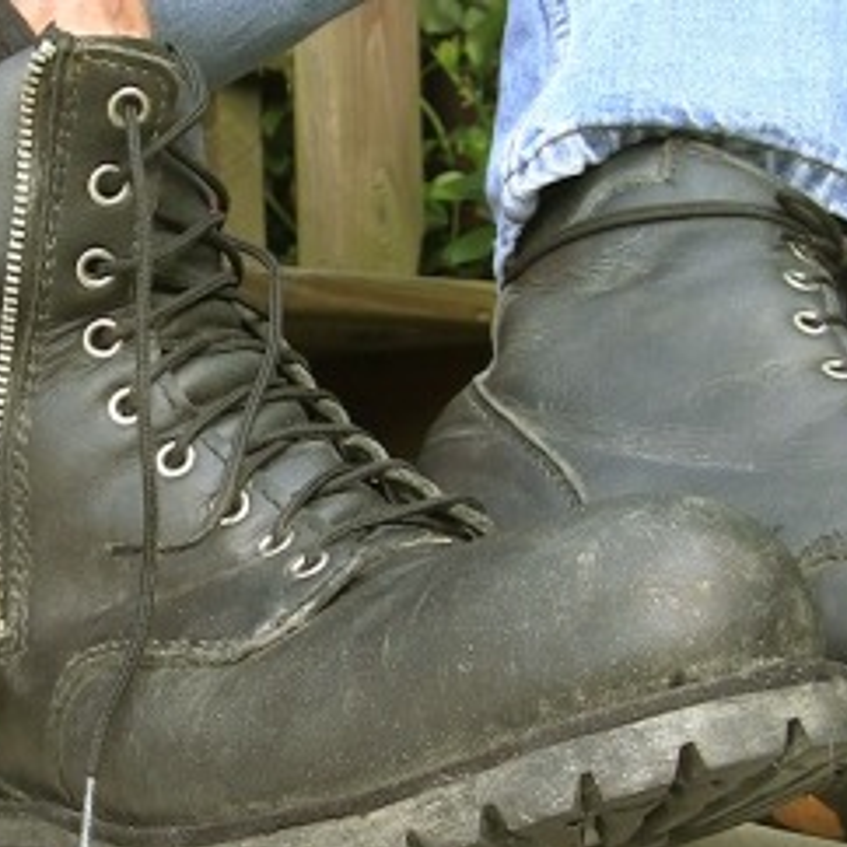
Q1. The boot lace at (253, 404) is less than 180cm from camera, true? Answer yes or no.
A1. Yes

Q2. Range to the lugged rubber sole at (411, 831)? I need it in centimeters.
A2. 94.4cm

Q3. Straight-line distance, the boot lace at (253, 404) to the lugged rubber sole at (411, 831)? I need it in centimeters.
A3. 16.9cm

